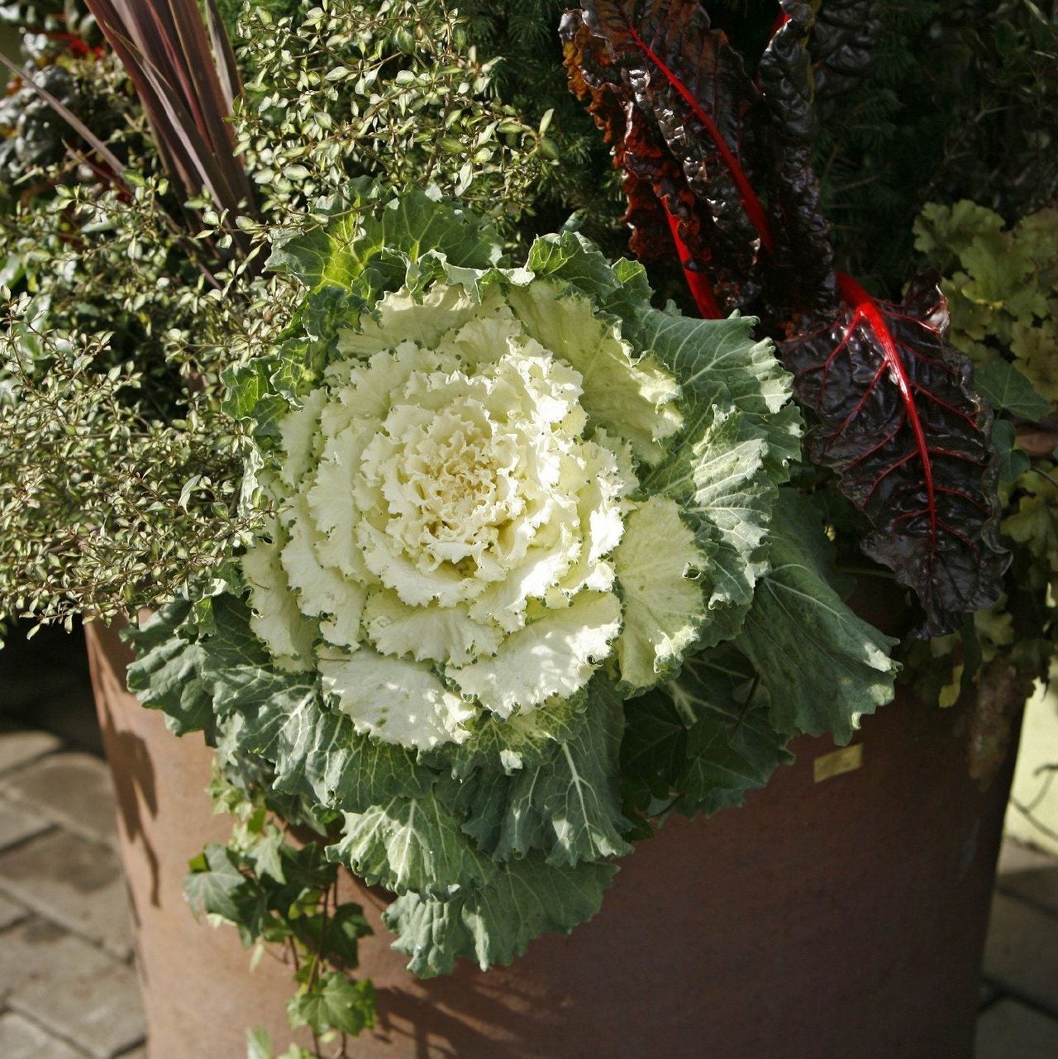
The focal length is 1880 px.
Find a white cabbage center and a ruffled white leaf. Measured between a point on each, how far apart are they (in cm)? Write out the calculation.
White cabbage center: pixel (447, 523), depth ≈ 88.3 cm
Ruffled white leaf: pixel (658, 592), depth ≈ 86.1 cm
Offset across the image ≈ 10.2 cm
Depth offset = 88.3 − 86.1 = 2.2 cm
Straight-line distance = √(offset across the image² + depth offset²) = √(10.2² + 2.2²) = 10.4 cm
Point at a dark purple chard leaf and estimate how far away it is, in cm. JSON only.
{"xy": [906, 446], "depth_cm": 91.9}
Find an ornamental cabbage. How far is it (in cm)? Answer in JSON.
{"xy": [505, 576], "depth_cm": 87.1}
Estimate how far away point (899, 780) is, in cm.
103.3
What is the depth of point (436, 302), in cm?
88.8
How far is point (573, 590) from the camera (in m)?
0.858
